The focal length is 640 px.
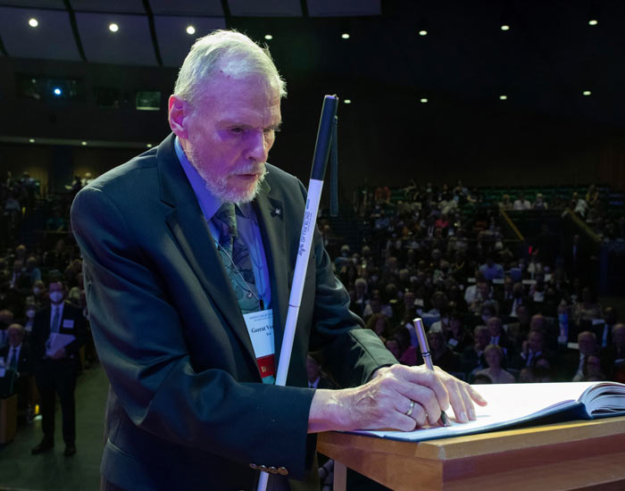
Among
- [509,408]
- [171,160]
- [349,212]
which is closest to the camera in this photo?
[509,408]

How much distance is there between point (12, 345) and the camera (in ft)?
22.2

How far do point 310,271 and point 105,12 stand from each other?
59.9ft

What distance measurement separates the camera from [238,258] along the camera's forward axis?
1.33 m

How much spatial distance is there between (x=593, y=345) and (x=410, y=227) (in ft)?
23.0

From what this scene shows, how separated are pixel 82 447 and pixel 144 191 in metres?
5.90

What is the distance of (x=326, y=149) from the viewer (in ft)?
3.70

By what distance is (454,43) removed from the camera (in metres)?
16.2

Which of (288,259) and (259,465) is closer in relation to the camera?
(259,465)

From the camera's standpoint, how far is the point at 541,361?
6117 millimetres

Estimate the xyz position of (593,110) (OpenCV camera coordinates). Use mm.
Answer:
(8098, -3901, 18547)

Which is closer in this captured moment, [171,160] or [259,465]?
[259,465]

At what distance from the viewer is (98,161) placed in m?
21.8

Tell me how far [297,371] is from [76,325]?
18.4ft

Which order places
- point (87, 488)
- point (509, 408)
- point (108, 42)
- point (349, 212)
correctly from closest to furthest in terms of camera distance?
point (509, 408) < point (87, 488) < point (349, 212) < point (108, 42)

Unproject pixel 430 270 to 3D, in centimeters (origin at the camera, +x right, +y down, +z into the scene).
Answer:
(191, 41, 1041)

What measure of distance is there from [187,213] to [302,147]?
19.0m

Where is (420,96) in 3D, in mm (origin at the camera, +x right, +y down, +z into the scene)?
(3413, -4677, 20234)

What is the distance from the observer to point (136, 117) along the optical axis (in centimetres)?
2011

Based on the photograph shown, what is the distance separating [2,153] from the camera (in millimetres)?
21641

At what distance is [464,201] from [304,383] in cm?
1600

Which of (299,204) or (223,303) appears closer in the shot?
(223,303)

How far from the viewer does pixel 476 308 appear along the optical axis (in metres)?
8.19
